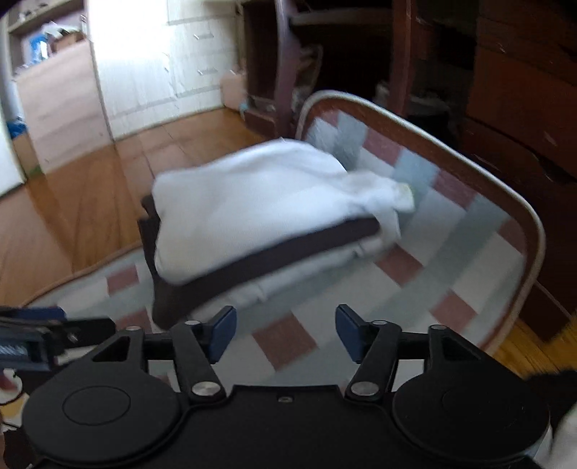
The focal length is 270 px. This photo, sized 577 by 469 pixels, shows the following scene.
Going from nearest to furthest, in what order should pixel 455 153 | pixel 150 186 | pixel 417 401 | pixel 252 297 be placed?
pixel 417 401, pixel 455 153, pixel 252 297, pixel 150 186

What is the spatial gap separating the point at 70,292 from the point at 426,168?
0.696 meters

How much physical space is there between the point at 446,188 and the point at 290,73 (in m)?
0.464

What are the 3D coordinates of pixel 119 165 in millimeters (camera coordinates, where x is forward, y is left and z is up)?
(873, 629, 322)

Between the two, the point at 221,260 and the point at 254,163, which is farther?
the point at 254,163

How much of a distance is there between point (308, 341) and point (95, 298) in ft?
1.305

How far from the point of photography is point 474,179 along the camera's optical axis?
294 mm

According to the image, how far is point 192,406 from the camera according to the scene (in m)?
0.049

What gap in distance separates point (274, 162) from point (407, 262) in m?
0.288

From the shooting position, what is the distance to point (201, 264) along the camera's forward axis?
307mm

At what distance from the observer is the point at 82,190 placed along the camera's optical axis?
0.757 meters

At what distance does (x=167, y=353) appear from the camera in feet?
0.268

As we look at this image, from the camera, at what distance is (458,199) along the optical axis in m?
0.337

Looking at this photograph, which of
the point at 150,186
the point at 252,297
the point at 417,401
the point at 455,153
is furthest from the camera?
the point at 150,186

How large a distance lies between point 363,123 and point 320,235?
0.661 ft

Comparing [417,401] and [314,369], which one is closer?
[417,401]

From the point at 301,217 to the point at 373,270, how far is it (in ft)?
0.631

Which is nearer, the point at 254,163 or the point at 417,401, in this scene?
the point at 417,401

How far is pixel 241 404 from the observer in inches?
2.02

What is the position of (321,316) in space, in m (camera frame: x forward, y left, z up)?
(0.387, -0.062, -0.103)

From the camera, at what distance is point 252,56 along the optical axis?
0.872 meters

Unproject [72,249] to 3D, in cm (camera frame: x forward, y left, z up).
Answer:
(52.1, 52.4, -0.5)

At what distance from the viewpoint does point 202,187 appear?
0.365 m
